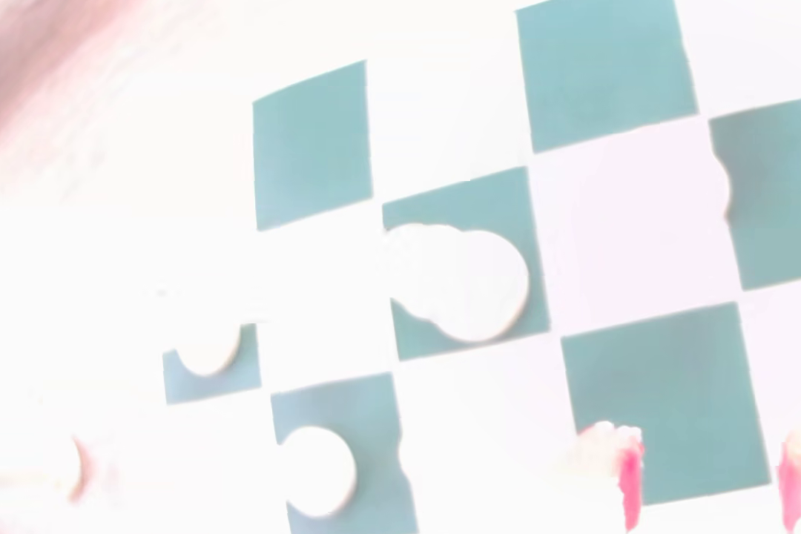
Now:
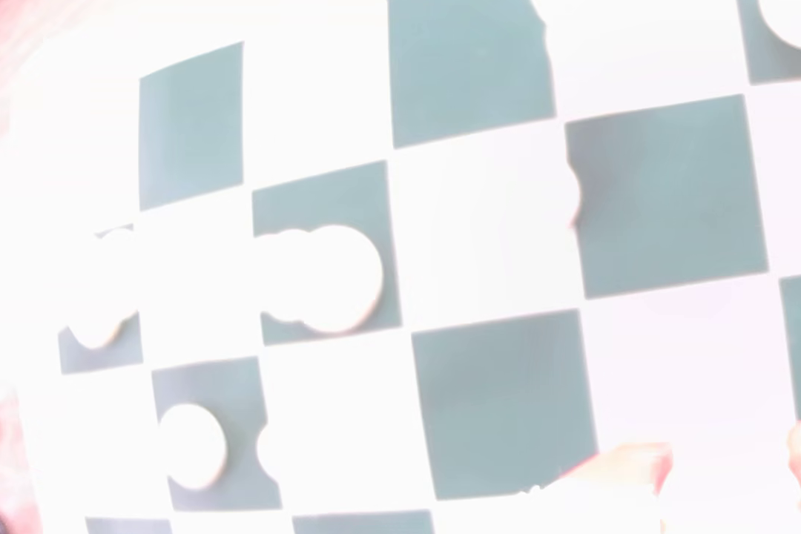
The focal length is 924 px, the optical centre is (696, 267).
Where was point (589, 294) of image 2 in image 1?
[747, 286]
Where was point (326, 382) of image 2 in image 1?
[467, 394]
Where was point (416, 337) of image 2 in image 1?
[566, 340]
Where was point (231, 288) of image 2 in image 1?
[361, 304]
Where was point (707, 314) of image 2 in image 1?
out of view
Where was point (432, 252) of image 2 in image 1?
[579, 254]
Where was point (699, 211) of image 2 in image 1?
out of view
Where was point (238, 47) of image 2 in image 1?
[360, 66]
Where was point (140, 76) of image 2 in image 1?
[252, 100]
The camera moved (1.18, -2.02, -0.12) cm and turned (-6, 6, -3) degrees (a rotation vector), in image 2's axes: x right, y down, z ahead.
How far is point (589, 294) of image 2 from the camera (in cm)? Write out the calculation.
Same point in image 1: (747, 286)
Lens distortion: small
With the camera's turn undone = (747, 286) rotated by (6, -6, 3) degrees = (652, 189)
Disparity in y = 189 - 294 = -105 px
Pixels from centre = 189 - 267 = -78 px
Depth = (focal length × move down - pixels from centre × move ahead) / disparity = (924 × (-2.02) - (-78) × (-0.12)) / (-105) = (-1866.48 - 9.36) / (-105) = -1875.84 / (-105) = 17.9 cm
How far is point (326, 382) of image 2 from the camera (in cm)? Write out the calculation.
Same point in image 1: (467, 394)
Lens distortion: too large to triangulate
Depth by eye ≈ 18.1 cm
